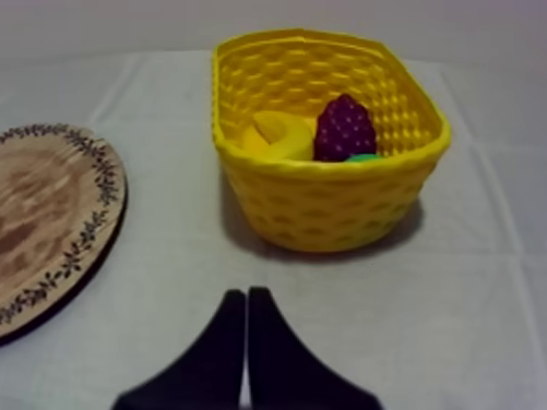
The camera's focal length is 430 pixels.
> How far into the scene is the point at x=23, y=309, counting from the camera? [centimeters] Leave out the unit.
28.1
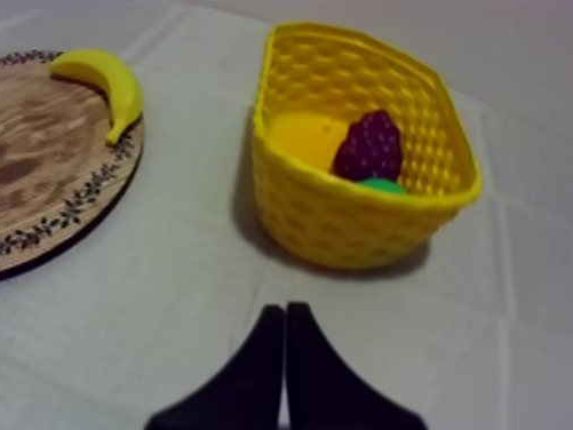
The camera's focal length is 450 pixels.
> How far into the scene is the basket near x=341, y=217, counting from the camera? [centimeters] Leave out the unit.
29.5
